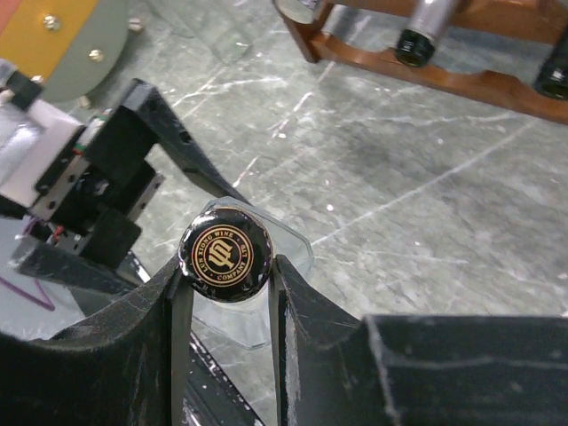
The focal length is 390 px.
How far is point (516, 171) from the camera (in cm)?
35.8
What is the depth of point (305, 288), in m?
0.101
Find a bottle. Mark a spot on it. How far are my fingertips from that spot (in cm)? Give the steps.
Where the fingertips would meet: pixel (234, 259), depth ≈ 14.9 cm
Bottle: pixel (423, 31), depth ≈ 27.1 cm
Ahead = object depth - fingertip depth = 27.1 - 14.9 = 12.2 cm
Right of the fingertips ≈ 13.0 cm
Down from the fingertips ≈ -14.6 cm
Straight-line distance = √(ahead² + right² + down²) = √(12.2² + 13.0² + (-14.6)²) = 23.0 cm
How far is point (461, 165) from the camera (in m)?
0.380
